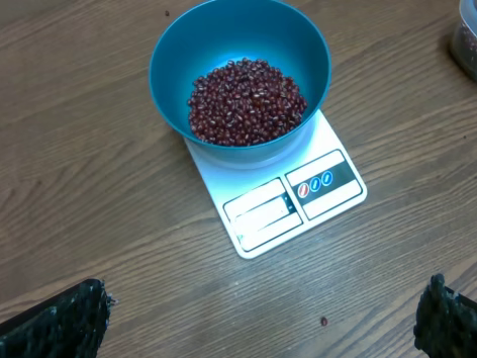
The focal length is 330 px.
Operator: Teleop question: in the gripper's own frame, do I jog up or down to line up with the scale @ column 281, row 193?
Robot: Down.
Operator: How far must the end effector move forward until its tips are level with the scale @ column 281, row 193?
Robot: About 23.7 centimetres.
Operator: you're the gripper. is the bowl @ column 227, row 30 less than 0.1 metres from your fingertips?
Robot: Nope.
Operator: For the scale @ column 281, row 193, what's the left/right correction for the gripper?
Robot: Right by 1.4 centimetres.
